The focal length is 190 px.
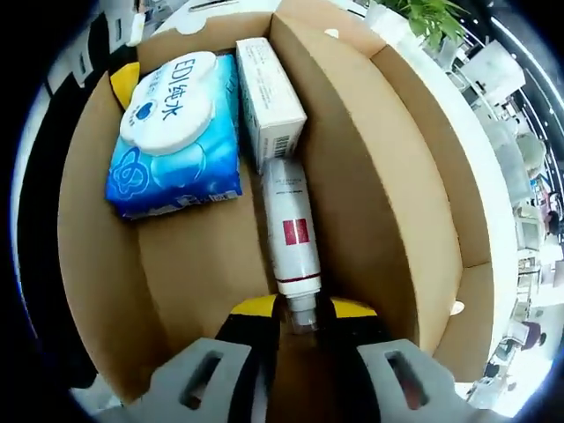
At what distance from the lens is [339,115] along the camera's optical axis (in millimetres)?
75

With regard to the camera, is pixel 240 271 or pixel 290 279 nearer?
pixel 290 279

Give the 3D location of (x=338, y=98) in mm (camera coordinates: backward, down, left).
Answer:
(-72, -55, -20)

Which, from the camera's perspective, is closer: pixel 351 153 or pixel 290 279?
pixel 351 153

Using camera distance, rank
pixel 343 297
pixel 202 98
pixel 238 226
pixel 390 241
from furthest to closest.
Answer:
pixel 238 226, pixel 343 297, pixel 202 98, pixel 390 241

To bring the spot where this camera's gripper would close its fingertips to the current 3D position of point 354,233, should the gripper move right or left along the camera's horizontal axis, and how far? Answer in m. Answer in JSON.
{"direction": "right", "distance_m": 0.019}

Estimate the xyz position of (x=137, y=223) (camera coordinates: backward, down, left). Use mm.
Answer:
(-114, 7, 133)

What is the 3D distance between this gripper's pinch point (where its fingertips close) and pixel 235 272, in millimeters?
57

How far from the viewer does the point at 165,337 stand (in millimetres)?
100

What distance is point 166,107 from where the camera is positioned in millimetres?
81

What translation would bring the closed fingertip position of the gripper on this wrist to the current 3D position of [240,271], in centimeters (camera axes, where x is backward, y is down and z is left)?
(-0.1, -1.4, 5.2)

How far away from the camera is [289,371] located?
0.115 metres

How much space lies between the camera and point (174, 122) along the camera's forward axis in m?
0.081

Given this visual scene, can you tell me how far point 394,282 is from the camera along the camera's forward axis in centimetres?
6.8

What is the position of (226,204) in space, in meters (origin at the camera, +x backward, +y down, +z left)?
(-0.137, -0.008, 0.053)

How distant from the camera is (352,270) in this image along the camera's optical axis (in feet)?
0.324

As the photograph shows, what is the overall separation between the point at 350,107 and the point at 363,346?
100 millimetres

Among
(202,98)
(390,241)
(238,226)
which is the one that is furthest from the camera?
(238,226)

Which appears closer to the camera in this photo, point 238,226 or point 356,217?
point 356,217

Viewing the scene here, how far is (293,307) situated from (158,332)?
120 mm

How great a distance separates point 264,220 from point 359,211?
0.079 metres

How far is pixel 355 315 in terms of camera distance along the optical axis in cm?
8.0

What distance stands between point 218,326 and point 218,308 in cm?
1.5

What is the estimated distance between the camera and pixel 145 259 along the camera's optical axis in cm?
11.2

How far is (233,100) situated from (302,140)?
61 millimetres

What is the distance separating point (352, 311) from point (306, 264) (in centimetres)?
4.0

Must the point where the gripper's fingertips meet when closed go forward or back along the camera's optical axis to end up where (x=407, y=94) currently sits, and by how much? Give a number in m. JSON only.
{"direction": "forward", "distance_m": 0.025}
